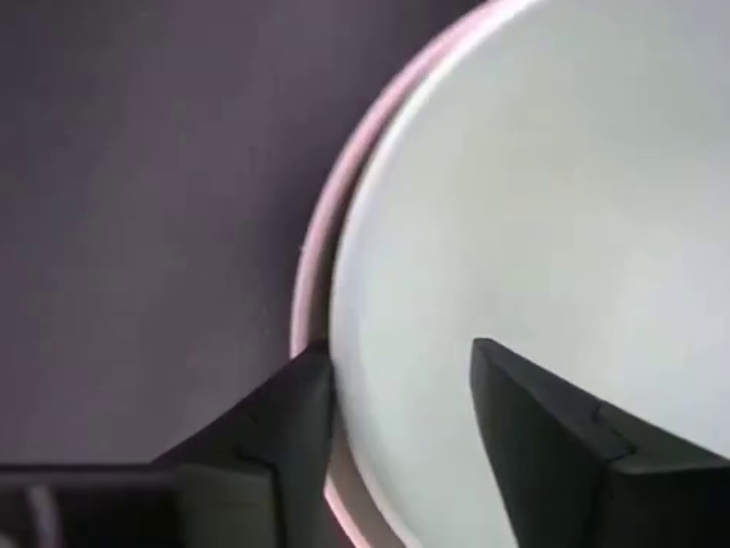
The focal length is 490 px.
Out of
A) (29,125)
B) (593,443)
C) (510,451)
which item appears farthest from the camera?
(29,125)

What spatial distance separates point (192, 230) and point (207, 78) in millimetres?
78

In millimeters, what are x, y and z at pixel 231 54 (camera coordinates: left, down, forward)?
(68, -112, 249)

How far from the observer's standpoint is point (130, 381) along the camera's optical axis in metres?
0.267

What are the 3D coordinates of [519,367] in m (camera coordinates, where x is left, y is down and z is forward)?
(-0.028, 0.017, 0.089)

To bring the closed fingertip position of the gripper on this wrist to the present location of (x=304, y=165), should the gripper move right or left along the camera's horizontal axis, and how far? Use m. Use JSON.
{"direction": "left", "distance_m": 0.041}

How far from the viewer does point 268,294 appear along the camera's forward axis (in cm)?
26.9

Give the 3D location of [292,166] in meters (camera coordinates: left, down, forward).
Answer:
(0.038, -0.057, 0.261)

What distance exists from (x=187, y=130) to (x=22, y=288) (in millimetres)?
120

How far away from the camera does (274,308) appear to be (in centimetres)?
27.1

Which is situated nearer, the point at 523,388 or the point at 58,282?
the point at 523,388

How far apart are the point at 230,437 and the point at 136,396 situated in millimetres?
237

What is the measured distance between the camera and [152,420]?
27.1 centimetres

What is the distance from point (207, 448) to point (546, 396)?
5.0cm

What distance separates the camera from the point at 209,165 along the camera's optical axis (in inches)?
10.06

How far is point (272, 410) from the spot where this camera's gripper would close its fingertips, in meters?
0.044

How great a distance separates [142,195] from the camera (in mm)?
254

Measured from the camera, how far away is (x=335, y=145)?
0.263 meters

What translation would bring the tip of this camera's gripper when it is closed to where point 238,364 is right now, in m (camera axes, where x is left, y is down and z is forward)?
(0.080, 0.030, 0.164)

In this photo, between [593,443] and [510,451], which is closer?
[593,443]

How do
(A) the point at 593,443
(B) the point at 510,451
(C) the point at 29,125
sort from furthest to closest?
(C) the point at 29,125 > (B) the point at 510,451 > (A) the point at 593,443

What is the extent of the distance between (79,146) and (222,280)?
0.320 ft

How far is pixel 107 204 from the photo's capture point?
0.826 feet

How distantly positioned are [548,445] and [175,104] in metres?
0.243

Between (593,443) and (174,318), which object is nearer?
(593,443)

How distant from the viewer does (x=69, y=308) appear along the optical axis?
257 millimetres

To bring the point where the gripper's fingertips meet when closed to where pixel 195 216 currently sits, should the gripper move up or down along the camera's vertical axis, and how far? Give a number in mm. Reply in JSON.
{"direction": "up", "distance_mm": 50}
